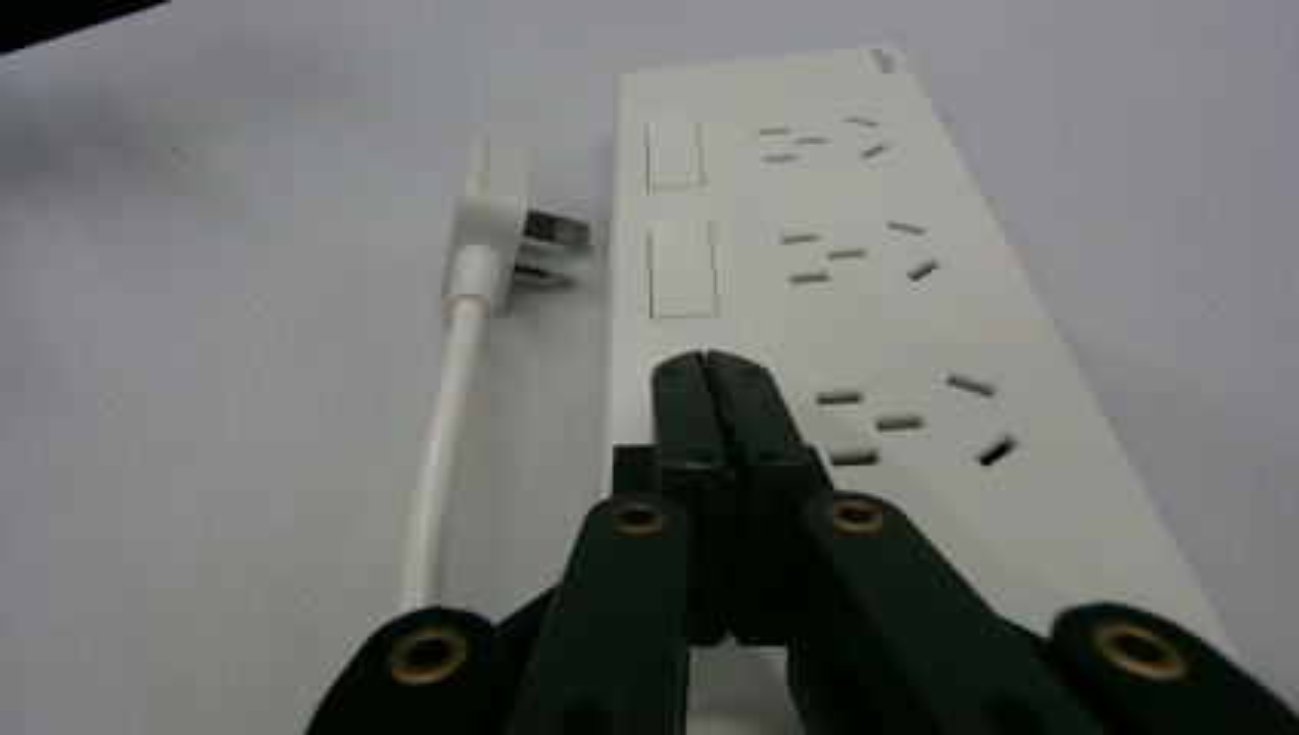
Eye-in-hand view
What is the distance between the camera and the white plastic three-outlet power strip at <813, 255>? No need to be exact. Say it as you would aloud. fourteen centimetres
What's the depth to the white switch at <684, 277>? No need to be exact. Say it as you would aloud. fourteen centimetres
